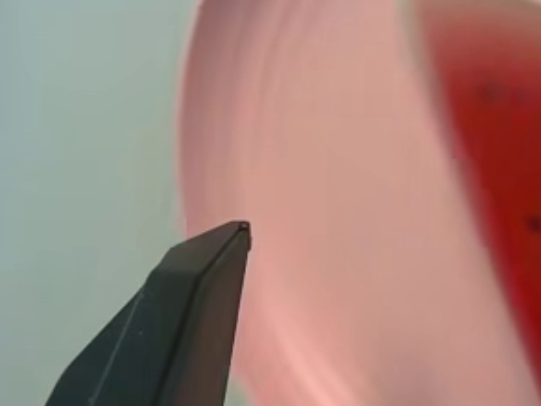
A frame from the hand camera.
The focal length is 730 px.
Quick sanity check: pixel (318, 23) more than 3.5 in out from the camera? Yes
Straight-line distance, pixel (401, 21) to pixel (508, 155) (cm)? Around 4.9 cm, point to point.
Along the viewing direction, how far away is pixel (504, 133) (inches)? Approximately 7.2 in.
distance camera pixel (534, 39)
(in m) Approximately 0.173 m.
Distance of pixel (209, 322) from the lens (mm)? It's about 103 mm away.
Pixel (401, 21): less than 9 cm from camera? No
